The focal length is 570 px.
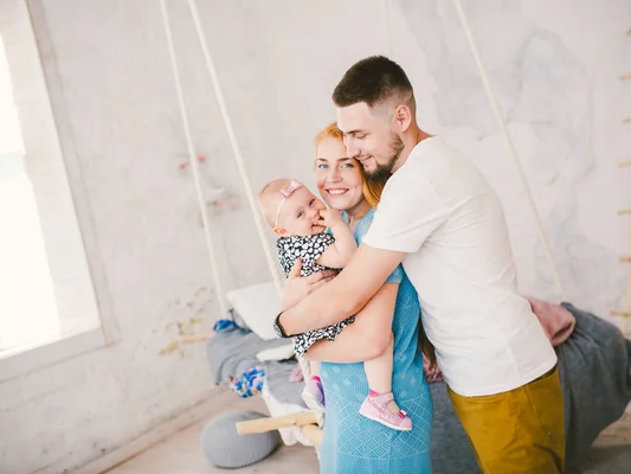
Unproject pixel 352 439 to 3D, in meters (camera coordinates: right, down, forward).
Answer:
(0.08, 0.45, 1.28)

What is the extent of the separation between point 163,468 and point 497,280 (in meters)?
2.40

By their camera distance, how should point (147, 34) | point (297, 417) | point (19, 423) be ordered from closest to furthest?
point (297, 417), point (19, 423), point (147, 34)

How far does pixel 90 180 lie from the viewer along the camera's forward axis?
11.0 ft

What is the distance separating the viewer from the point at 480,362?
1304mm

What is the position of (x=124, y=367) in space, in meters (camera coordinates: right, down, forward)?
(-1.13, 0.77, 3.39)

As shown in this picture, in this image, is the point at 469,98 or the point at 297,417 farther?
the point at 469,98

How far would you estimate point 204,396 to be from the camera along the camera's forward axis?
150 inches

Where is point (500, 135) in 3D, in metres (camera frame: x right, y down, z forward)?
(1.24, -0.68, 3.80)

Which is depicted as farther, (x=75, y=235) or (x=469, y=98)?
(x=469, y=98)

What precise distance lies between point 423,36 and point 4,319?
3.19 m

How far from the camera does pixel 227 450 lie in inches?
111

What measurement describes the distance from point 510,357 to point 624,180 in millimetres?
2712

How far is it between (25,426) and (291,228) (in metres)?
2.18

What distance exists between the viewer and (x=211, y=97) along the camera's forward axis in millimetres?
4188

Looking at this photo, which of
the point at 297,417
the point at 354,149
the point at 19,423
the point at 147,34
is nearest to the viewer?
the point at 354,149

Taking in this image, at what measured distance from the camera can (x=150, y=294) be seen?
11.8ft

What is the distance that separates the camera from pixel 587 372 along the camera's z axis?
84.3 inches

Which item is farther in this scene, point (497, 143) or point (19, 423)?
point (497, 143)

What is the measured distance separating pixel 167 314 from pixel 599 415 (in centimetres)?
253

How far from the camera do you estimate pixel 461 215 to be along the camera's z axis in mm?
1264

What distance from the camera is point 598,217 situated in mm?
3591

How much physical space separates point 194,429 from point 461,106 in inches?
108
